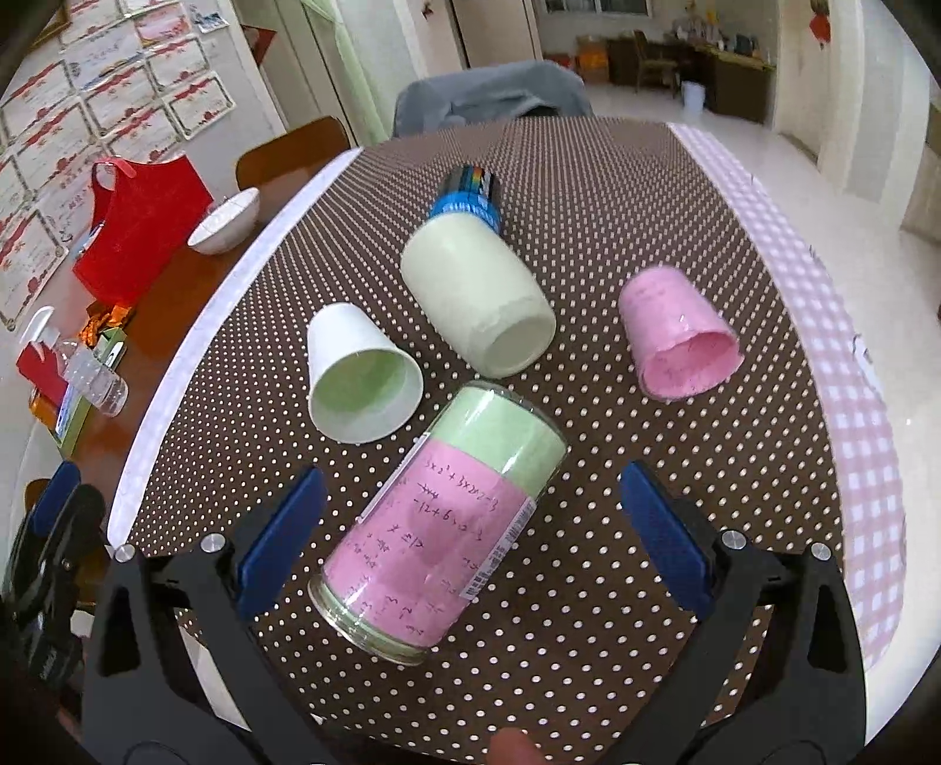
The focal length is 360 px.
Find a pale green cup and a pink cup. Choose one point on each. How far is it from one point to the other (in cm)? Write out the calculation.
Pale green cup: at (477, 300), depth ≈ 20.7 cm
Pink cup: at (677, 333), depth ≈ 17.5 cm
Offset across the image ≈ 11.0 cm
Depth offset = 20.7 - 17.5 = 3.2 cm
Straight-line distance = √(offset across the image² + depth offset²) = √(11.0² + 3.2²) = 11.5 cm
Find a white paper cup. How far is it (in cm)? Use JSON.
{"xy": [359, 377], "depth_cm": 25.0}
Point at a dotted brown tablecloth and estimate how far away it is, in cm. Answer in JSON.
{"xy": [589, 177], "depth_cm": 38.8}
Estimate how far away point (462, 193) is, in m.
0.290
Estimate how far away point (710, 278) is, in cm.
25.8
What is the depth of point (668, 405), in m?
0.208
